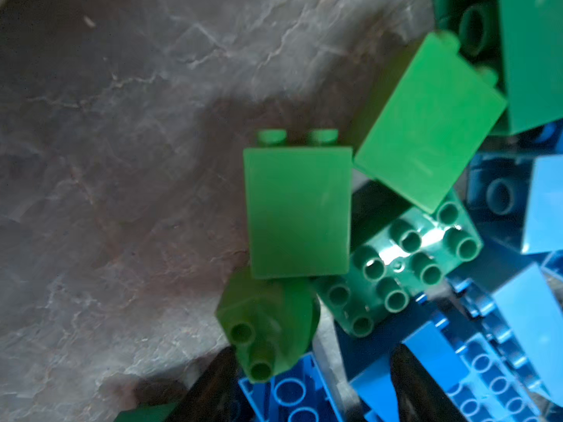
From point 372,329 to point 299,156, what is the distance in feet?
0.246

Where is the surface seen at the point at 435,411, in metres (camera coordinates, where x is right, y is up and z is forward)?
(0.038, -0.047, 0.060)

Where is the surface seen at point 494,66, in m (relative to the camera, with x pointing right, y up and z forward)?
(0.065, 0.041, 0.072)

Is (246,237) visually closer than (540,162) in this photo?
No

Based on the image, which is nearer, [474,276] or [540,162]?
[540,162]

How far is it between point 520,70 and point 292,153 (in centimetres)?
7.0

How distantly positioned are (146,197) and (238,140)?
0.141 ft

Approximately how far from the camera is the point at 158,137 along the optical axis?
4.20 inches

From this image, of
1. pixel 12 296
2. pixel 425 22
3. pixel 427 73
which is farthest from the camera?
pixel 12 296

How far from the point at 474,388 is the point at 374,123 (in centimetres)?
12.4

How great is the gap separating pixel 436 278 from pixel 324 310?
5.4cm

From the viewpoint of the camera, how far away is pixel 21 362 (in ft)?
0.438

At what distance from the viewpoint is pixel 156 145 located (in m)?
0.107

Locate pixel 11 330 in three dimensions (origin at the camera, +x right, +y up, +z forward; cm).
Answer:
(-11.7, -4.9, 12.9)

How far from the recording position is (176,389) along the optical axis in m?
0.136

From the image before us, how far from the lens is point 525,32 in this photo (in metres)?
0.065

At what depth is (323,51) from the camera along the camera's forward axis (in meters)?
0.096

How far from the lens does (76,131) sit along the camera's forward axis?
0.353 feet

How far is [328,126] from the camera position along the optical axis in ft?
0.338

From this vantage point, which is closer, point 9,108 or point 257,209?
point 257,209

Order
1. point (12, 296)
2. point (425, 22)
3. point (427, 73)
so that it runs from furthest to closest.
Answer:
point (12, 296), point (425, 22), point (427, 73)

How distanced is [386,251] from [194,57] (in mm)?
98

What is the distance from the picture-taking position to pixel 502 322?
9.2 centimetres
